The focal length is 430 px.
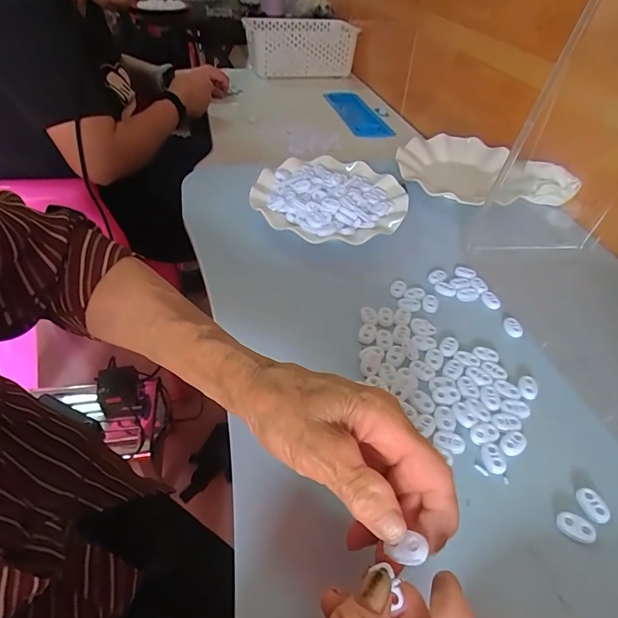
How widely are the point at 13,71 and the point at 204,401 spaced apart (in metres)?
0.811

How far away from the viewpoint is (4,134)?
0.773 metres

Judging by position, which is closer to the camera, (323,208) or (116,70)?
(323,208)

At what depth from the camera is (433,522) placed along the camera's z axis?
0.205 m

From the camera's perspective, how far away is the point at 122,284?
0.986 feet

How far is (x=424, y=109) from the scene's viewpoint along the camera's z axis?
1225 mm

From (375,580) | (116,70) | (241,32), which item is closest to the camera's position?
(375,580)

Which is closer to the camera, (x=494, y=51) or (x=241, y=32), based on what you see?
(x=494, y=51)

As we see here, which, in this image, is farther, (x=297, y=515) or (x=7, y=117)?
(x=7, y=117)

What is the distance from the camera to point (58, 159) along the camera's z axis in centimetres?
75.4

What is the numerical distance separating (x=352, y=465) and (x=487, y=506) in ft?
0.440

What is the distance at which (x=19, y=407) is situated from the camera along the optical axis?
1.274 ft

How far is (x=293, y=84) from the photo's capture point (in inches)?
47.51

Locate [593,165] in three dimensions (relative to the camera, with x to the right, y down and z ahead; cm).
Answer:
(40.1, -20.2, 60.6)

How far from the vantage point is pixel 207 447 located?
104.1 centimetres

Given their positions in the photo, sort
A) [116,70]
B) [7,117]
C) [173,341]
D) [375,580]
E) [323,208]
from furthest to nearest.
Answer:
[116,70] > [7,117] > [323,208] > [173,341] > [375,580]

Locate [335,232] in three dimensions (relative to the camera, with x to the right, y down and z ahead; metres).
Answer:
(0.030, -0.084, 0.472)

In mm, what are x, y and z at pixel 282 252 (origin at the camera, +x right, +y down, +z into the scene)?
(-30, -64, 483)

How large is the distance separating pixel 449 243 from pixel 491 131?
45.9 centimetres

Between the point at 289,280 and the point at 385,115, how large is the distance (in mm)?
780

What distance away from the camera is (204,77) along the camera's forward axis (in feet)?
3.300

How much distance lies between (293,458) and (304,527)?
87mm

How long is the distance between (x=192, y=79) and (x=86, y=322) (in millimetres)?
875
